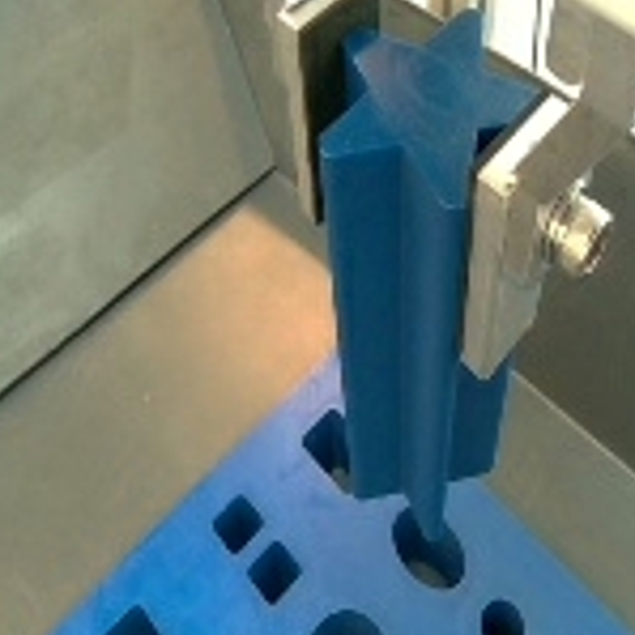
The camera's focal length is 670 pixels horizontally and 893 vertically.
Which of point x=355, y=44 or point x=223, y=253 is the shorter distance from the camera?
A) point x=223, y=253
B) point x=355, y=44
B) point x=355, y=44
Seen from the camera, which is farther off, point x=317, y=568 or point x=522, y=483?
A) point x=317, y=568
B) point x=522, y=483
B) point x=522, y=483
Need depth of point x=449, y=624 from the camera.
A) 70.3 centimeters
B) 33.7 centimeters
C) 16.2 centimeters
B) 33.7 centimeters
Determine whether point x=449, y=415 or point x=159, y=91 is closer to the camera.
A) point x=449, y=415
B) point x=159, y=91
A) point x=449, y=415
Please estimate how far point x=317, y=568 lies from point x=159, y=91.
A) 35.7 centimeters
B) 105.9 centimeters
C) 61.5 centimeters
A) 35.7 centimeters
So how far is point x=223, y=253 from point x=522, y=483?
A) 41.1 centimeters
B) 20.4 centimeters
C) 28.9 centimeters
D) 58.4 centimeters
C) 28.9 centimeters
